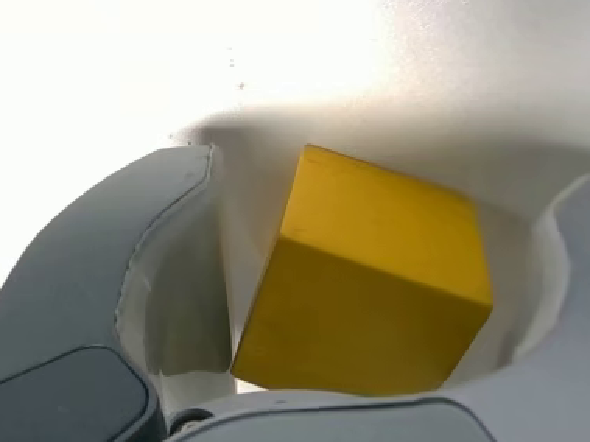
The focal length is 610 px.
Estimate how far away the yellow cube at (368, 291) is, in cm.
11.0
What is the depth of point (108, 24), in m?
0.138
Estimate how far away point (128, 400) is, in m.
0.069
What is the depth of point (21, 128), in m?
0.159
